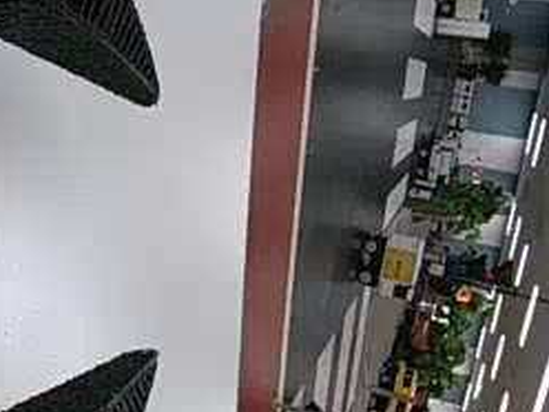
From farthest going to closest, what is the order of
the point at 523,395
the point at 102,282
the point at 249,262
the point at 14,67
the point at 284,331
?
1. the point at 523,395
2. the point at 284,331
3. the point at 249,262
4. the point at 102,282
5. the point at 14,67

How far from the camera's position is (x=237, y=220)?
50.0 cm

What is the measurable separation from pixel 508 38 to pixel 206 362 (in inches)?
569.13

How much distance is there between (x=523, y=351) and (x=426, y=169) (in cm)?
381.0

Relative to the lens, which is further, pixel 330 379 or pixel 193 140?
pixel 330 379

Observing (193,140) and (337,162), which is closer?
(193,140)

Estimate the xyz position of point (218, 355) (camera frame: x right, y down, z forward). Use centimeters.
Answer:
(-5.8, 15.9, 51.9)

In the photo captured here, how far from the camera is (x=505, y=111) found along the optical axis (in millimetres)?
13065

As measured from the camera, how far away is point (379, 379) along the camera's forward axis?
9051 millimetres

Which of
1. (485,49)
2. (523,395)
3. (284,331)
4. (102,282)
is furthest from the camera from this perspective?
(485,49)

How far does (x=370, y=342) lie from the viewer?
23.919 feet

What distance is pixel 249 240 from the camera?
8.704 feet

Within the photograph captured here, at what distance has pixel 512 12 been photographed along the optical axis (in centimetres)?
1228.6

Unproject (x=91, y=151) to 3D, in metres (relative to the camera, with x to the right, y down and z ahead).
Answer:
(-0.106, -0.032, 0.306)

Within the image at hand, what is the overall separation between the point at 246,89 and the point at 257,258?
237.9 centimetres

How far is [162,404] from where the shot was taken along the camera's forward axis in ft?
1.42

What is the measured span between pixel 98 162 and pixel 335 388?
5640 mm

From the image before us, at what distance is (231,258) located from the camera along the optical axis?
1.649ft

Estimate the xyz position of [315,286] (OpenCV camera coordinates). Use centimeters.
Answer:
(35.0, 67.8, 399.2)

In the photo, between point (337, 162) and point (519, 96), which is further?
point (519, 96)

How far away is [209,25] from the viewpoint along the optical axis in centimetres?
39.1

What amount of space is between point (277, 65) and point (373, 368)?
6666 millimetres

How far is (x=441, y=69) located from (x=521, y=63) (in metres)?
4.62
